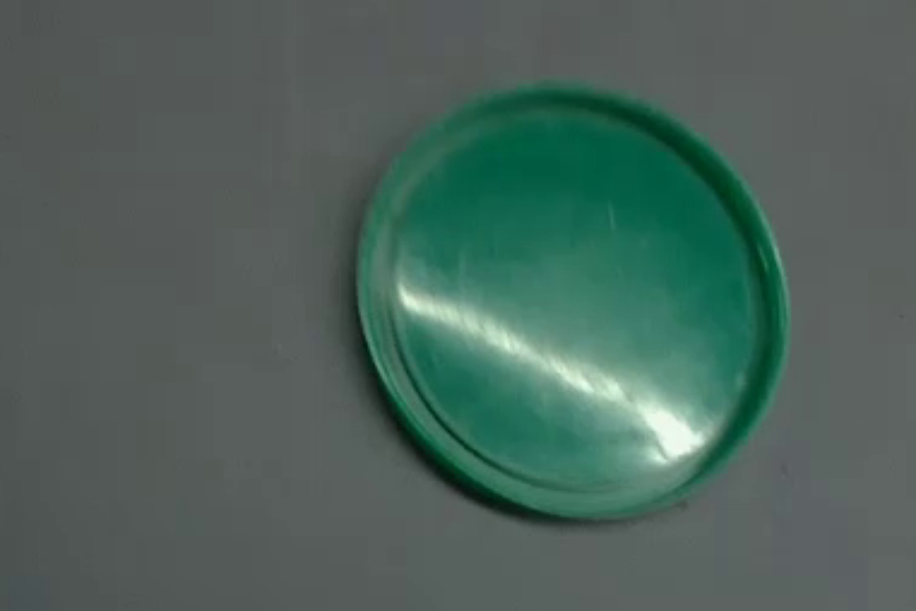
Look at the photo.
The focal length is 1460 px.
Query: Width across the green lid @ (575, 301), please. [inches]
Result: I'd say 3.4 in.
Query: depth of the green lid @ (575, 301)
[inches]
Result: The green lid @ (575, 301) sits about 11.2 in away.
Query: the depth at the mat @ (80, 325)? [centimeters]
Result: Looks like 26.1 cm.
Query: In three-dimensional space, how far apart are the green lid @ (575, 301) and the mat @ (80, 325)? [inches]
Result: That's roughly 3.6 in.
